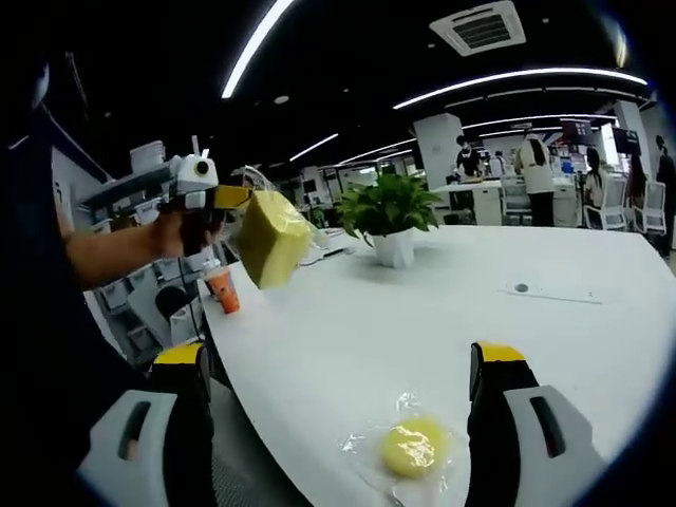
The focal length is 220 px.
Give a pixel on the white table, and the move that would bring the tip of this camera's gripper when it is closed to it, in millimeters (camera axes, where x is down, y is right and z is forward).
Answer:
(349,339), offset (143, 9, 333)

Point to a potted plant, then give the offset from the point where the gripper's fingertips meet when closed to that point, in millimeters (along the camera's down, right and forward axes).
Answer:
(389, 212), offset (-167, 138, 530)

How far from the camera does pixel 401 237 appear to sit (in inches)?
28.03

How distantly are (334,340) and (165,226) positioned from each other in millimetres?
405

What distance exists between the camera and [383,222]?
0.71 metres

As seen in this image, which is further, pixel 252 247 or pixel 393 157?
pixel 393 157

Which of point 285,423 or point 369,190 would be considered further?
point 369,190

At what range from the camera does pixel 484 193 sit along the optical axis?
8.017ft

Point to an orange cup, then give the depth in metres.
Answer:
[222,290], 0.682 metres

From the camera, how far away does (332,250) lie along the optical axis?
1201 millimetres

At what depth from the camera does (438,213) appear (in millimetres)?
3993

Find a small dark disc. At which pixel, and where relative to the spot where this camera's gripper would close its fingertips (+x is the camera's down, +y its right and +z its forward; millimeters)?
(519, 286), offset (39, 443, 295)

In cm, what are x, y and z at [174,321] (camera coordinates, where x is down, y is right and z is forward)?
(37.7, -86.2, 88.2)

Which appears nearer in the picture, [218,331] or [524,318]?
[524,318]

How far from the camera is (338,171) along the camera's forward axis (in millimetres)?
5291

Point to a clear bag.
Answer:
[413,450]

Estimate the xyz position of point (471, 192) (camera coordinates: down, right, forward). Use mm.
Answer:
(-848, 1967, 2833)

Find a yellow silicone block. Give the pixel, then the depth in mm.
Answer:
(274, 237), 197 mm

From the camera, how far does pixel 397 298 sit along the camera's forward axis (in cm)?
57.5

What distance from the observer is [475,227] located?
3.132ft

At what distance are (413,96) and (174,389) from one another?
15.042 ft

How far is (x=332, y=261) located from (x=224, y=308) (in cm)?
53.1

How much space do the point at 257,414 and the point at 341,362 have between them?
192mm
